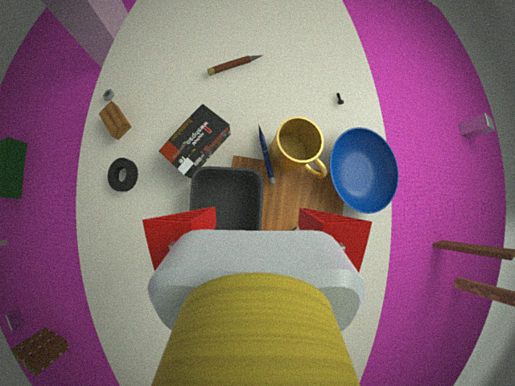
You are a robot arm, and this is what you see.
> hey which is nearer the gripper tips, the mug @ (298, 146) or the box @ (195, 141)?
the box
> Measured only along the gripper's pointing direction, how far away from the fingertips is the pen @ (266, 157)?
8.5 in
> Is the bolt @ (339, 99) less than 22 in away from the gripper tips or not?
yep
